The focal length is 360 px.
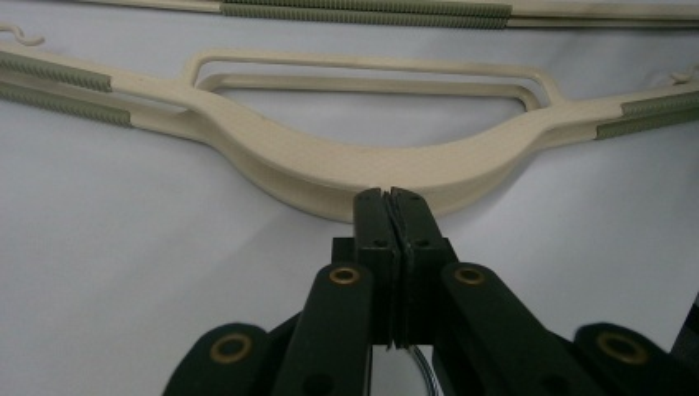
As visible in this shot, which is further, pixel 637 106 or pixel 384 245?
pixel 637 106

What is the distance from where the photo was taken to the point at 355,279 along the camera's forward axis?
2.75 inches

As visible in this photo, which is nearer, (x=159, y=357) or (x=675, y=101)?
(x=159, y=357)

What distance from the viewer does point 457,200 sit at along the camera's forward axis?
0.13 metres

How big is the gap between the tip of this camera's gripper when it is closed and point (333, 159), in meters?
0.03

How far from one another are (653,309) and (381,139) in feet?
0.39

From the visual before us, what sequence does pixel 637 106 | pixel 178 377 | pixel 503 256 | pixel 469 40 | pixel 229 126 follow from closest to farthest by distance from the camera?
pixel 178 377 → pixel 229 126 → pixel 503 256 → pixel 637 106 → pixel 469 40

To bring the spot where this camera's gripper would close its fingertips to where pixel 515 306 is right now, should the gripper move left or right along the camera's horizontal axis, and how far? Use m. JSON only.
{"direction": "right", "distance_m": 0.019}

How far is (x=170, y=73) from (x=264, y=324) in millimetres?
121

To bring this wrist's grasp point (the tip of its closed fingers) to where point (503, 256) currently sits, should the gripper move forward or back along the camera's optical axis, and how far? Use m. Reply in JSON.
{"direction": "forward", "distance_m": 0.021}

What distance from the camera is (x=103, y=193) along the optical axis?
0.13 m

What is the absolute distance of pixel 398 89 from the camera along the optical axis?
0.17m

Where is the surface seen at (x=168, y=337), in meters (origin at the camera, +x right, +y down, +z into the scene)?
(-0.058, 0.045, 0.115)

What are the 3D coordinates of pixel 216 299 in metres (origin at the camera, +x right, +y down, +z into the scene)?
(-0.045, 0.034, 0.121)

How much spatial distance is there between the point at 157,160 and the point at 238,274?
5.9 cm

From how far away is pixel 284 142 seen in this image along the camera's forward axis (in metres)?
0.11

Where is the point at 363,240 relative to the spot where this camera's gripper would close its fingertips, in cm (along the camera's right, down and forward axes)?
(-0.7, 0.2, -3.5)

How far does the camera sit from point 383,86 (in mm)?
165

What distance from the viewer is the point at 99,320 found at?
0.12 m

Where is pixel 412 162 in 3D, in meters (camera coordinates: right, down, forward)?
(0.019, -0.011, 0.107)

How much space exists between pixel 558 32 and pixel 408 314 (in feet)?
0.63

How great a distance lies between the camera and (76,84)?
13.9cm

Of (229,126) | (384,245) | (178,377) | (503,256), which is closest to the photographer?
(178,377)

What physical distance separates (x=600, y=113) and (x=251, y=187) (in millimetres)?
148

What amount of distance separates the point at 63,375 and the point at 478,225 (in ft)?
0.48

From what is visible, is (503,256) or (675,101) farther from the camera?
(675,101)

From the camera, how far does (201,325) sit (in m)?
0.12
